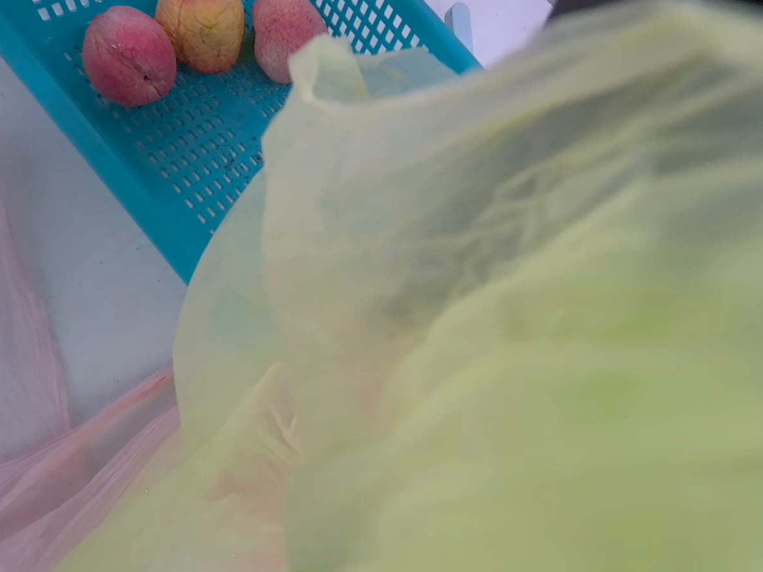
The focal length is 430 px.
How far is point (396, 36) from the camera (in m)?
0.356
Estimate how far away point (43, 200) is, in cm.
30.7
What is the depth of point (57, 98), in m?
0.229
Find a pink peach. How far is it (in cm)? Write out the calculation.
Location: (126, 47)
Edge pixels: (86, 75), (167, 39)
Size in the image = √((167 - 86)² + (75 - 39)²) = 89 px
True size ≈ 6.1 cm
Depth = focal length × true size / size in the image = 430 × 6.1 / 89 = 29.5 cm
